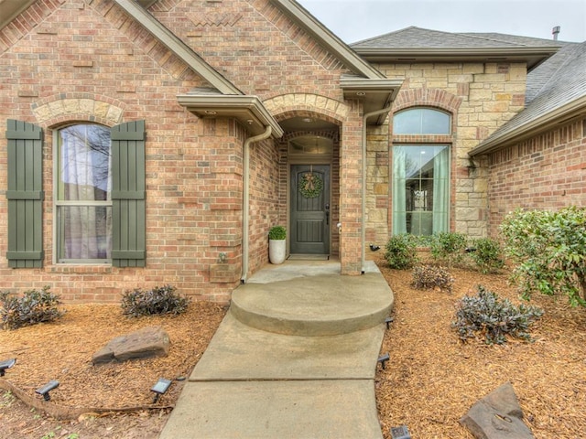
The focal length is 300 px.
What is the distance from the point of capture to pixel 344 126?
481 centimetres

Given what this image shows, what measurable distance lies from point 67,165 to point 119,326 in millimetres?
2436

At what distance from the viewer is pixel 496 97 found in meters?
6.46

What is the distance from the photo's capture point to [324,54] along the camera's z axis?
4801 millimetres

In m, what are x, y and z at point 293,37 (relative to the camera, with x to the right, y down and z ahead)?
(0.01, -3.01, 4.87)

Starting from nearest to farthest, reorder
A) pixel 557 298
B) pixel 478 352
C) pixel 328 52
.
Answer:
pixel 478 352
pixel 557 298
pixel 328 52

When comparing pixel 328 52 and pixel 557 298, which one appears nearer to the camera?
pixel 557 298

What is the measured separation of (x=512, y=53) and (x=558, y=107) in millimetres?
2761

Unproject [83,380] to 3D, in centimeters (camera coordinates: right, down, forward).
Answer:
(-171, 131, 241)

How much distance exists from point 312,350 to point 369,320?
0.78 m

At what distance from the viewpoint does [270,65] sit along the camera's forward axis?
4.99 m

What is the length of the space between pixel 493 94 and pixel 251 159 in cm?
563

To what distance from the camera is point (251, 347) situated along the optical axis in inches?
112

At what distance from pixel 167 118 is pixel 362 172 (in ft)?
9.96

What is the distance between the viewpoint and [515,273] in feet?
11.5

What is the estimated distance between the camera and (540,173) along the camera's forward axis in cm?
500

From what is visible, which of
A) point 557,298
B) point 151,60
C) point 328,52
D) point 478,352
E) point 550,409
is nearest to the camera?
point 550,409

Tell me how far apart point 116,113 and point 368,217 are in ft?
16.8

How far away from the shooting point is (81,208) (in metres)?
4.16

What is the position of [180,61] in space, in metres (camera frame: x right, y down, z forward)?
(-1.51, -2.12, 3.96)

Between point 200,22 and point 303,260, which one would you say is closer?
point 200,22

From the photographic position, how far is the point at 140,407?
211 cm

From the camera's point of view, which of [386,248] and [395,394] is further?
[386,248]
